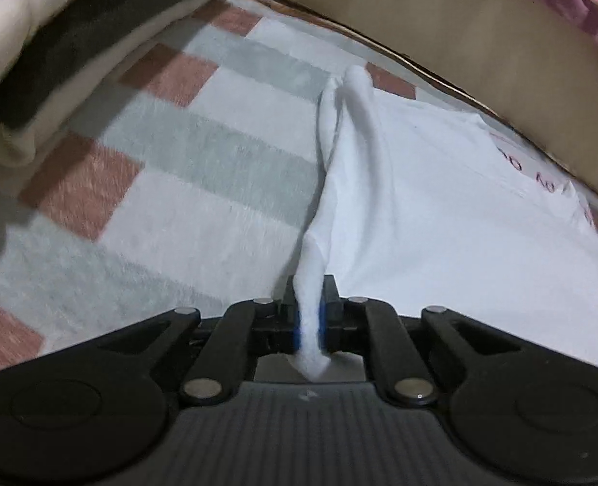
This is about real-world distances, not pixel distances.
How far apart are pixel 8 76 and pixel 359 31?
0.43m

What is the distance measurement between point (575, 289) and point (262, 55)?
0.40 metres

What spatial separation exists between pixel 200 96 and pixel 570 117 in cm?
51.9

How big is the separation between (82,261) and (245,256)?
3.97 inches

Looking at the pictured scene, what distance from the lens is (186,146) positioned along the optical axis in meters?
0.24

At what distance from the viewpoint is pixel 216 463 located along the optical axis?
48 millimetres

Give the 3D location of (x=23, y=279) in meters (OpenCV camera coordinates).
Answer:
(-0.158, 0.026, 0.162)

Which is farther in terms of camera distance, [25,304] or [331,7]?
[331,7]

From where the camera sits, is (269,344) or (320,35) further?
(320,35)

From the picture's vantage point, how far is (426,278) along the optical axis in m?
0.22

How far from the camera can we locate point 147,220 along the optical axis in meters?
0.21

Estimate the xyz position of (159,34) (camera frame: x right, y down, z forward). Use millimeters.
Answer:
(-138, -199, 288)

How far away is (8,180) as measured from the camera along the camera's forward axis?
0.18 m

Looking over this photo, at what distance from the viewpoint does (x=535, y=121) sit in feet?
1.44

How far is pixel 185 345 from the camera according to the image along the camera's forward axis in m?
0.09

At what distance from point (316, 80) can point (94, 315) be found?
28.9 cm

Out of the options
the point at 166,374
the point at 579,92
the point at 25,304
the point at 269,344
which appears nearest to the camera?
the point at 166,374

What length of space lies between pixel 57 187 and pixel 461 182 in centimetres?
31.7

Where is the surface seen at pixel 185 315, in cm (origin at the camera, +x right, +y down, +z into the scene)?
(-3.0, 2.0, 9.3)

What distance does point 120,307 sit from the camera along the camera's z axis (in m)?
0.18

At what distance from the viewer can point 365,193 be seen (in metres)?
0.22

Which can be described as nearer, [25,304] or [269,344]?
[269,344]

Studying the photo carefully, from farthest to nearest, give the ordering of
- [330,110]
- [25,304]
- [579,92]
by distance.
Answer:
[579,92] > [330,110] > [25,304]
